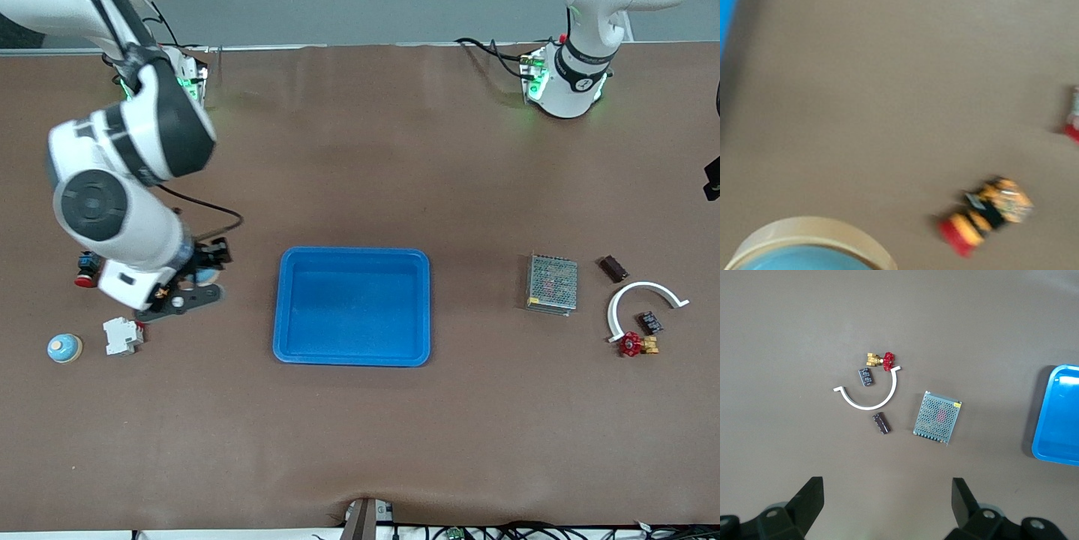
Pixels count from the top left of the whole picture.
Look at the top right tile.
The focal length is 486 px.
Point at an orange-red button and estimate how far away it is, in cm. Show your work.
Position in the image: (988, 214)
Edges: (944, 237), (1020, 190)
Size in the image = √((1020 - 944)² + (237 - 190)²) = 89 px
Real size ≈ 7.8 cm
Distance from the camera = focal length · real size / size in the image = 486 · 7.8 / 89 = 42.6 cm
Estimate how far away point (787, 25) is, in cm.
40.4
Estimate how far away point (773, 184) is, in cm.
44.6
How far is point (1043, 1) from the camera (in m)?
0.40
